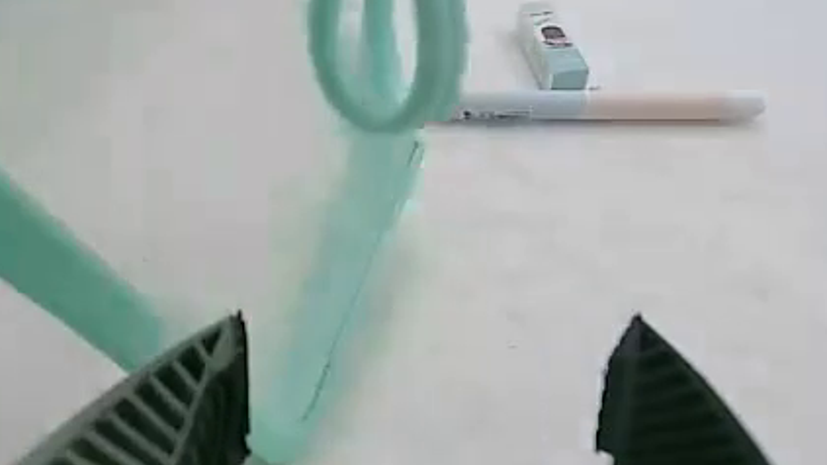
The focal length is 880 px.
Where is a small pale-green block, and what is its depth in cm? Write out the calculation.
Position in the image: (554, 49)
Opposite edges: (525, 61), (569, 39)
Apparent span = √((569 - 525)² + (61 - 39)²) = 49 px
Real span ≈ 2.2 cm
Depth = focal length × real span / apparent span = 880 × 2.2 / 49 = 39.5 cm
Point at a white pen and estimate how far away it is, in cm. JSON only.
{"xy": [603, 108], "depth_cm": 37.4}
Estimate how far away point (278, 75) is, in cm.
41.7
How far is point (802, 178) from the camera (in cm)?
34.2
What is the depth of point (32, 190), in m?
0.366
